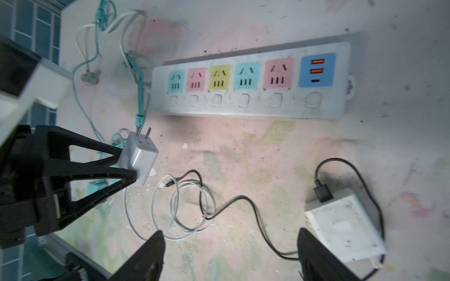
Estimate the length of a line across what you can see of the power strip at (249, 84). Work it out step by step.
Physical size: about 8.1 cm
Edge pixels: (246, 55), (254, 117)
Apparent size = sqrt((254 - 246)^2 + (117 - 55)^2) = 63 px
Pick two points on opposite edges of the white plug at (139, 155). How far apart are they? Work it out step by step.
Physical size: about 4.2 cm
Edge pixels: (123, 148), (154, 162)
Apparent size = sqrt((154 - 123)^2 + (162 - 148)^2) = 34 px
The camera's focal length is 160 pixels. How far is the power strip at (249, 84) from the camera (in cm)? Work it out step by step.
Distance from the camera = focal length * physical size / apparent size = 160 * 8.1 / 63 = 20.6 cm
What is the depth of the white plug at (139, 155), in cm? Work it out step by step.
Distance from the camera = focal length * physical size / apparent size = 160 * 4.2 / 34 = 19.8 cm
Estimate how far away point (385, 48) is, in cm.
17.8
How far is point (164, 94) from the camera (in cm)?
27.7
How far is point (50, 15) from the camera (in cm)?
53.3
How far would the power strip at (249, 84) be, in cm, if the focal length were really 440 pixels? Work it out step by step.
Distance from the camera = focal length * physical size / apparent size = 440 * 8.1 / 63 = 56.6 cm
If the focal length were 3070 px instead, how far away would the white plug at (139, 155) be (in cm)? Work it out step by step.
Distance from the camera = focal length * physical size / apparent size = 3070 * 4.2 / 34 = 379.2 cm
